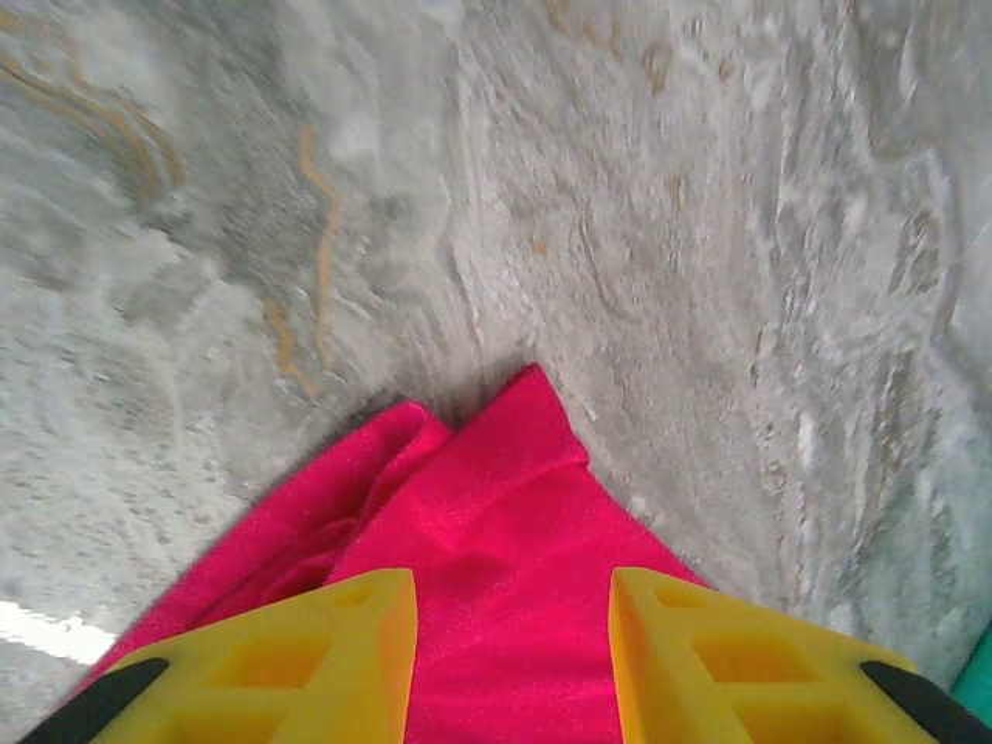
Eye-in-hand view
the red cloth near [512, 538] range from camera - 216 mm
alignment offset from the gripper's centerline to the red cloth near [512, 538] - right 1 mm, then down 74 mm
